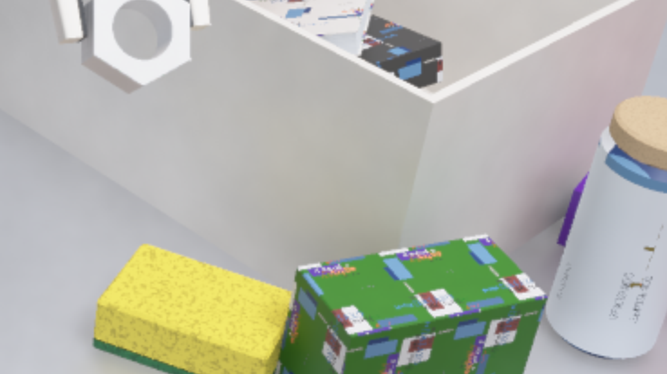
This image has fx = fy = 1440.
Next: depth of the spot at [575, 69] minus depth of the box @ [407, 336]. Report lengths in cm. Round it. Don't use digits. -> fifteen centimetres
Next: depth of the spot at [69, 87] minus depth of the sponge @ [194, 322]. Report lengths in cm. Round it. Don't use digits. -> seventeen centimetres
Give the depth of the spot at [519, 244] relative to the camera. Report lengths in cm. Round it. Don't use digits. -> ninety-nine centimetres
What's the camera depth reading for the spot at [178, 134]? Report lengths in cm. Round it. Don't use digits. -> ninety-two centimetres
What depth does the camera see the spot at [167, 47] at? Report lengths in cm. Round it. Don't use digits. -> fifty-six centimetres
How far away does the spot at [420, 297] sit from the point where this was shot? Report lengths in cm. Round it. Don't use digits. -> seventy-nine centimetres
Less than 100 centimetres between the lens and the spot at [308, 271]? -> yes
